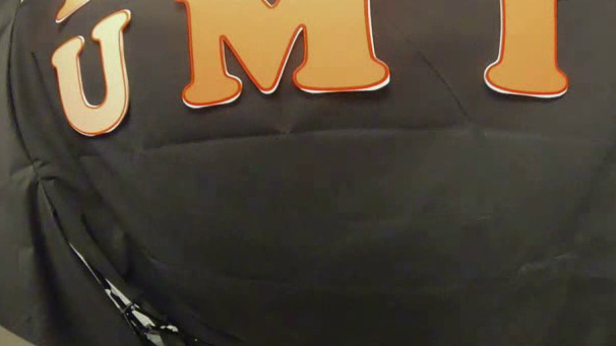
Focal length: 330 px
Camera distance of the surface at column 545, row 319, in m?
Depth: 0.600 metres.
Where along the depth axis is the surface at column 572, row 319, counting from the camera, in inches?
Around 22.7 inches.
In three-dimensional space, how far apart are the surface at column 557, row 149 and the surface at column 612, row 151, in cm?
About 14.8 centimetres, straight-line.
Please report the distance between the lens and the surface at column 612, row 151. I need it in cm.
About 44.7 centimetres.
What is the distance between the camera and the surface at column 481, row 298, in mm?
Around 619 millimetres.
